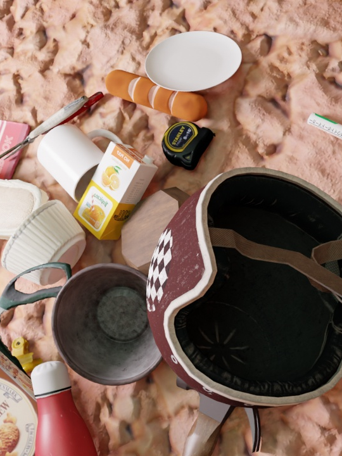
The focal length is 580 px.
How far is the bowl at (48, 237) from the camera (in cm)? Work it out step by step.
Edges: (71, 212), (11, 273)
True size ~ 11.2 cm
Size in the image = sqrt((71 - 11)**2 + (273 - 212)**2) = 86 px
Depth = focal length * true size / size in the image = 580 * 11.2 / 86 = 75.5 cm
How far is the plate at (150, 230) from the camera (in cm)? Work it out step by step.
Edges: (174, 187), (130, 266)
True size ~ 11.5 cm
Size in the image = sqrt((174 - 130)**2 + (266 - 187)**2) = 90 px
Depth = focal length * true size / size in the image = 580 * 11.5 / 90 = 74.1 cm
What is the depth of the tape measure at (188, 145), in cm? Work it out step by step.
Edges: (195, 124), (172, 164)
True size ~ 6.2 cm
Size in the image = sqrt((195 - 172)**2 + (164 - 124)**2) = 46 px
Depth = focal length * true size / size in the image = 580 * 6.2 / 46 = 78.2 cm
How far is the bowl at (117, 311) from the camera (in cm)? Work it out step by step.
Edges: (106, 263), (106, 385)
True size ~ 14.9 cm
Size in the image = 385 - 263 = 122 px
Depth = focal length * true size / size in the image = 580 * 14.9 / 122 = 70.8 cm
